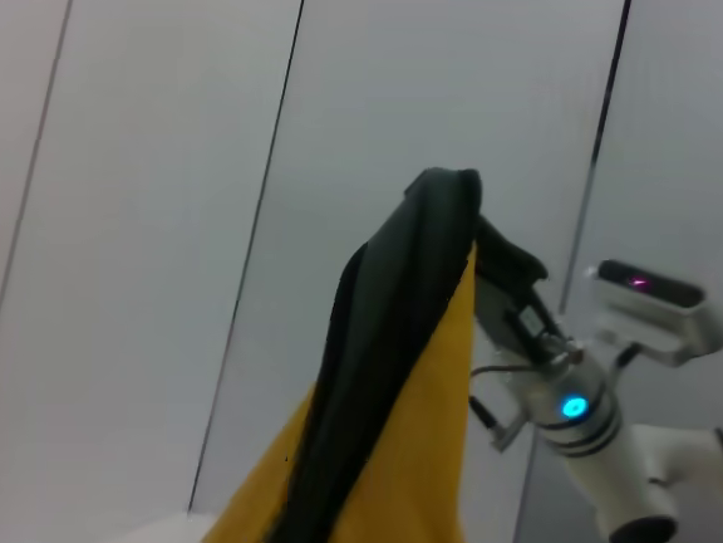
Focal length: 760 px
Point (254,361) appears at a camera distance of 93.6 centimeters.
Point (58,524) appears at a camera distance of 68.7 centimeters.
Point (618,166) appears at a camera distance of 110.2 centimeters.
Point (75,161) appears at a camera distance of 64.5 centimeters.
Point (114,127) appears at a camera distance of 68.8 centimeters.
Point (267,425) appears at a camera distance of 92.3 centimeters.
